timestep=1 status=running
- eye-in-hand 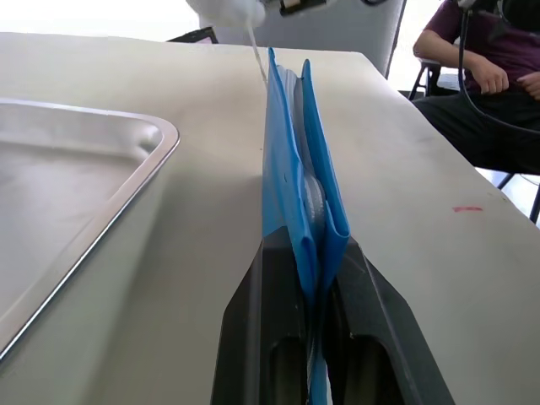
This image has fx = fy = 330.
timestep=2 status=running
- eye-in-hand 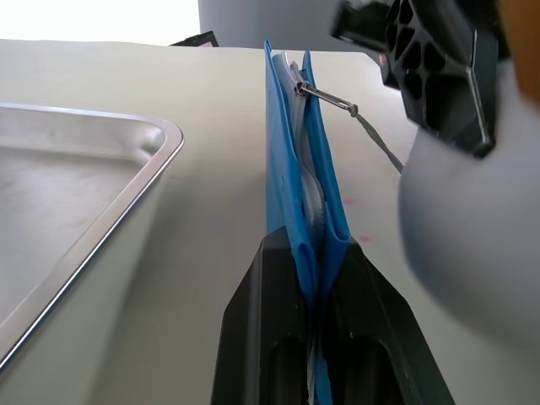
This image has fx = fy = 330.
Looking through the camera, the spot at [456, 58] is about 8.3 centimeters away.
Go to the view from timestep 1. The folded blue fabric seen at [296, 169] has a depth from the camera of 8.2 centimeters.
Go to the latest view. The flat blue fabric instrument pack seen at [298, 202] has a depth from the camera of 7.4 centimeters.
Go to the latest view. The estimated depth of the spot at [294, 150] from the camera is 8.5 centimeters.
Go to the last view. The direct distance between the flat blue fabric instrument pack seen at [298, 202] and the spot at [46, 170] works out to 24.5 centimeters.
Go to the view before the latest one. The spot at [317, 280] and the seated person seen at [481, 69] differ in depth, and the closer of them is the spot at [317, 280].
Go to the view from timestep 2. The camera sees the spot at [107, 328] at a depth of 14.1 centimeters.
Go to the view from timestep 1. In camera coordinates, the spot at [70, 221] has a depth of 19.9 centimeters.
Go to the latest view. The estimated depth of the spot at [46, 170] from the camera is 24.6 centimeters.
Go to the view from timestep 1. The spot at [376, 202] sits 22.2 centimeters from the camera.
